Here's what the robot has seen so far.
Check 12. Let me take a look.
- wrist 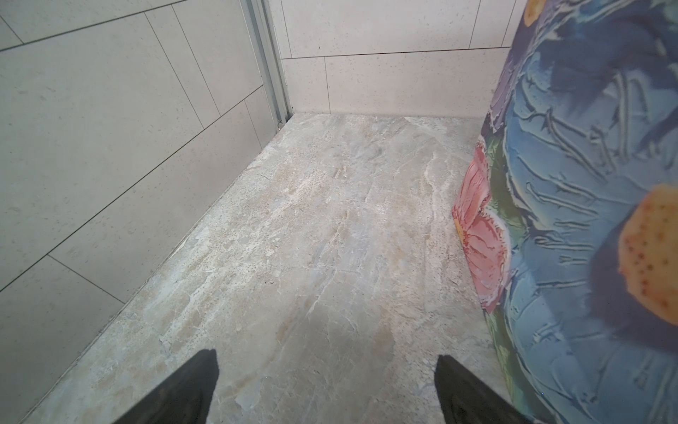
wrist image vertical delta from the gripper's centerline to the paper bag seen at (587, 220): 4.8 centimeters up.
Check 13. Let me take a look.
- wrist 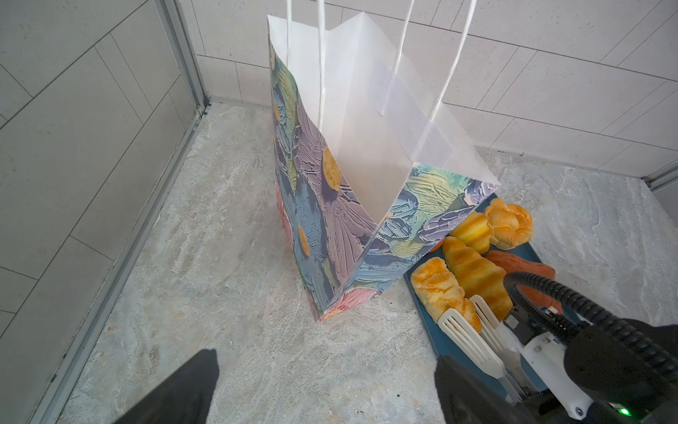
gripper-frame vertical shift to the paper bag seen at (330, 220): 0.9 centimeters up.
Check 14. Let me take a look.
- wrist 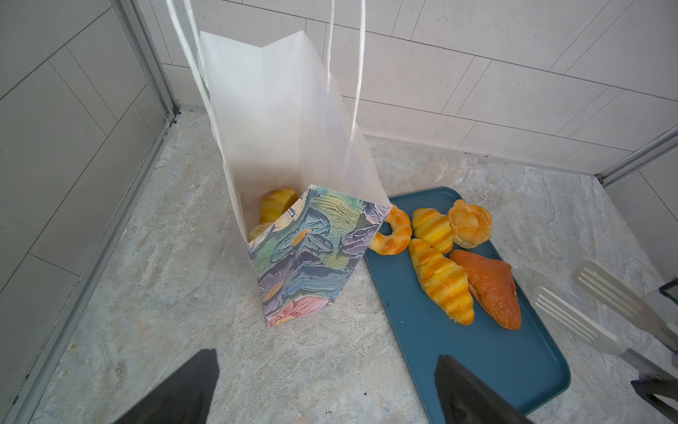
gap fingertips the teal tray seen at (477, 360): 40.3 centimeters.
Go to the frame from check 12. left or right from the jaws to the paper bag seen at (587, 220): Right.
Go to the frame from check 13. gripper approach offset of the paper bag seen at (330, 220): 10.3 centimeters.
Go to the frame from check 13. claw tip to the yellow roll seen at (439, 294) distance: 31.0 centimeters.
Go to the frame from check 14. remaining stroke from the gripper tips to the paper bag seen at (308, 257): 12.4 centimeters.
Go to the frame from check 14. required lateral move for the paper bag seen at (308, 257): Left.
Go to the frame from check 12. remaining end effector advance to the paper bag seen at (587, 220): 2.1 centimeters.
